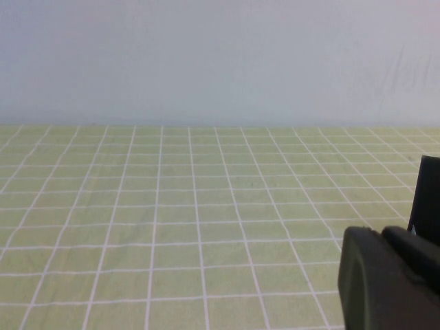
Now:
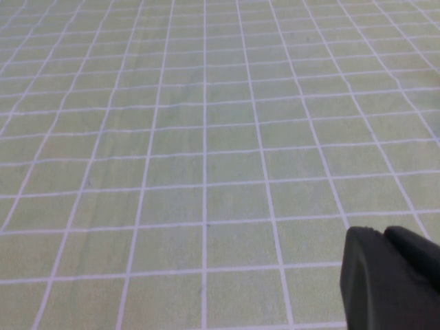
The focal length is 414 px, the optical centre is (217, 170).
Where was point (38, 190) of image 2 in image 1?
out of view
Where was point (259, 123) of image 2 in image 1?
[204, 267]
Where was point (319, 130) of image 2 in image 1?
[260, 278]
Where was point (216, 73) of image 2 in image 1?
[166, 213]
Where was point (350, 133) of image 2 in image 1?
[288, 282]
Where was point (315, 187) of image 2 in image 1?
out of view
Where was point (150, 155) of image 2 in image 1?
[93, 301]
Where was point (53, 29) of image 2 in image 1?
[12, 161]
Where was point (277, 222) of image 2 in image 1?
out of view
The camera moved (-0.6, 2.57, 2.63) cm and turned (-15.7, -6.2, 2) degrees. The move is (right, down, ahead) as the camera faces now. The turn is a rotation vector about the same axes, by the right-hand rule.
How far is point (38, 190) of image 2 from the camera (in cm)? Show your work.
In image 1: out of view, so can't triangulate
Estimated depth ≈ 34.0 cm
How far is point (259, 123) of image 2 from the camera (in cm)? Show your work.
In image 1: (204, 267)
Lens distortion: small
With the camera's turn undone = (204, 267) rotated by (15.7, 6.2, -2) degrees = (250, 151)
Shift in y = 151 - 123 = 28 px
Pixels from centre = 151 - 170 = -19 px
Depth = (focal length × move down - pixels from centre × move ahead) / shift = (414 × 2.57 - (-19) × 2.63) / 28 = (1063.98 - (-49.97)) / 28 = 1113.95 / 28 = 39.8 cm
